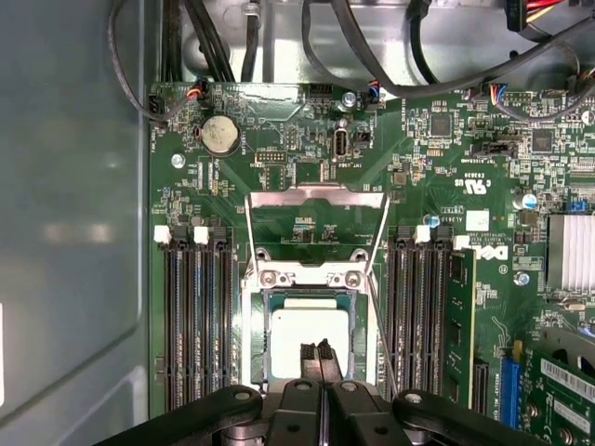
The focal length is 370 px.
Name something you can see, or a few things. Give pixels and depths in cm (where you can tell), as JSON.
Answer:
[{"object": "cpu cover", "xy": [315, 197]}, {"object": "green circuit board", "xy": [298, 140], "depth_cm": 20.5}]

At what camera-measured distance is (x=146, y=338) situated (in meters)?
0.207

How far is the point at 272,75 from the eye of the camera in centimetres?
21.9

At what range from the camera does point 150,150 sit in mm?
205

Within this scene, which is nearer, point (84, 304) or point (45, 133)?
point (45, 133)

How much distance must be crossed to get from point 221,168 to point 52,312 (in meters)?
0.109

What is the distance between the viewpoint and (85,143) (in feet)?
0.484

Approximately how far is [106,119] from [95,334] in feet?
0.310

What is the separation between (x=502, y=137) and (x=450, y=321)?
0.352 ft

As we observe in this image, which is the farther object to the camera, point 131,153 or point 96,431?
point 131,153

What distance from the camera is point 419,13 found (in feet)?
0.685

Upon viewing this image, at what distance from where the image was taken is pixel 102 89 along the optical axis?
6.26 inches

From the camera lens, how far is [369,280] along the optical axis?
0.660 feet

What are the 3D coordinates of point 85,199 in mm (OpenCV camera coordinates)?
(-85, -12, 147)

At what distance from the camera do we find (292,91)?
0.204 meters

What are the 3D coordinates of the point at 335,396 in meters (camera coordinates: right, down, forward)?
(0.012, 0.049, 0.108)

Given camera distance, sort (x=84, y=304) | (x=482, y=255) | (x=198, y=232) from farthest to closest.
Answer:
1. (x=482, y=255)
2. (x=198, y=232)
3. (x=84, y=304)

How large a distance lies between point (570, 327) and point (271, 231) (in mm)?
181
